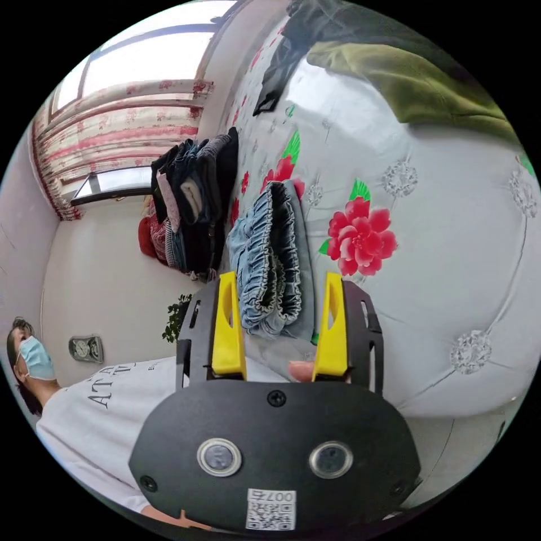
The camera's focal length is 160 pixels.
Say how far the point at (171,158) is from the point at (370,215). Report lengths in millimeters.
769

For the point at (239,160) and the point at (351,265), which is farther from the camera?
point at (239,160)

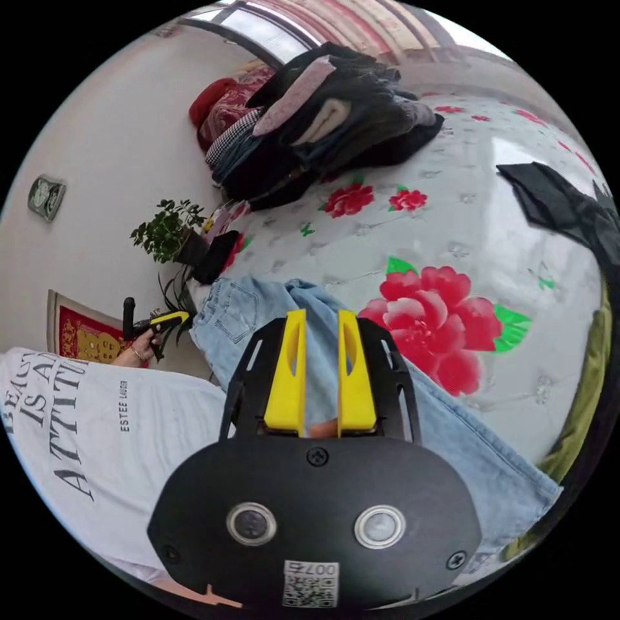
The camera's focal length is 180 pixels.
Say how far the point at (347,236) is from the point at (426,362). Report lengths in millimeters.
289

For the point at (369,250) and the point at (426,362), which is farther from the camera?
point at (369,250)

